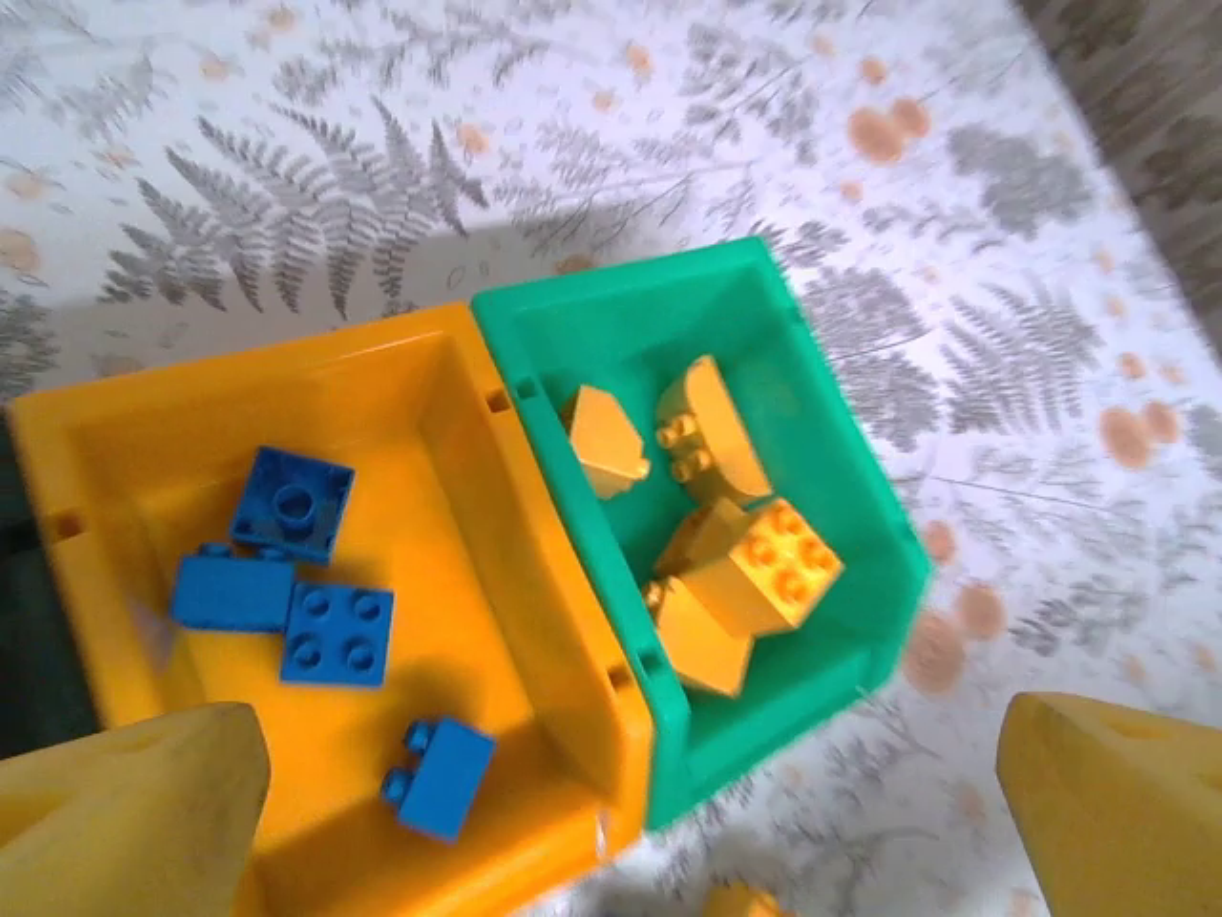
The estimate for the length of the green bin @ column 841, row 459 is 18.0 cm.
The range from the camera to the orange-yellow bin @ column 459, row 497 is 27.1 cm.
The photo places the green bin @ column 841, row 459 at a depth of 27.3 cm.
